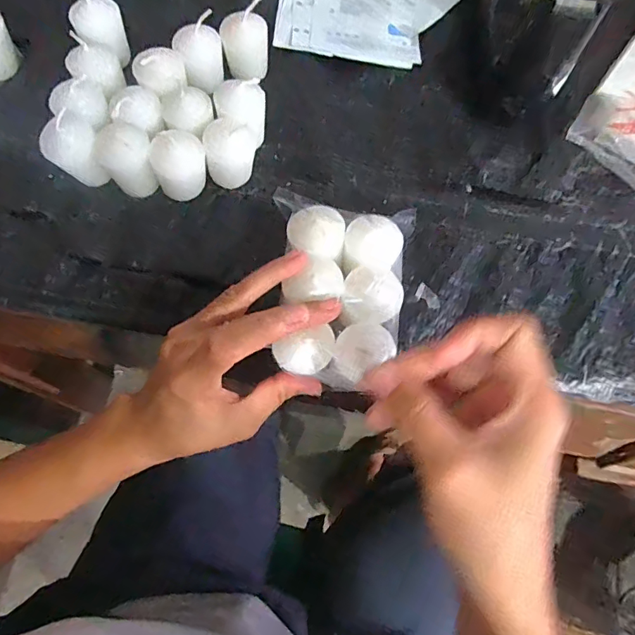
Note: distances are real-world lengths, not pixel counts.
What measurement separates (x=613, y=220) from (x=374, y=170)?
0.631 ft

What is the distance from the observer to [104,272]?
12.80 inches

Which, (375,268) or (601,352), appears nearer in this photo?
(375,268)

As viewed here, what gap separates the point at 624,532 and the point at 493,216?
1.037 metres

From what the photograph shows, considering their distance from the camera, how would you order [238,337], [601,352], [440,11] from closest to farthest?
[238,337] < [601,352] < [440,11]

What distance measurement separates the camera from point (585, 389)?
0.328 m

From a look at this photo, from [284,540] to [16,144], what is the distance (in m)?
0.477

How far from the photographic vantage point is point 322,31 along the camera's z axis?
409 millimetres

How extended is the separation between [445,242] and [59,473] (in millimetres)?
314

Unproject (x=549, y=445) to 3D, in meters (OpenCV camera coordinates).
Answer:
(0.103, 0.057, 0.209)

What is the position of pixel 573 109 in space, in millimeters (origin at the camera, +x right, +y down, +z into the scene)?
(213, -175, 395)

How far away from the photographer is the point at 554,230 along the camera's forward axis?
14.44 inches

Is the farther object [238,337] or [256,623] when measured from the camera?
[256,623]

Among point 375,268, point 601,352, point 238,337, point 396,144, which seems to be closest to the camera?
point 238,337

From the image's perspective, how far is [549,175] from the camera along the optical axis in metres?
0.379

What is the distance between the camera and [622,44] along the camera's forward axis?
430 mm

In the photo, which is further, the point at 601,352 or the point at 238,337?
the point at 601,352

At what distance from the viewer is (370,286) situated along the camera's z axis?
0.294 metres

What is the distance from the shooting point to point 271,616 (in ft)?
1.303

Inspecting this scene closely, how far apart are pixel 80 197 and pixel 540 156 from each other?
0.366 meters

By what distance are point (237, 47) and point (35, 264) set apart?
0.234 m

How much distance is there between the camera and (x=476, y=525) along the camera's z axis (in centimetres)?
20.0

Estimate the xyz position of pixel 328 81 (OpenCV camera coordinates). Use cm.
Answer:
(0.8, -20.0, 39.2)
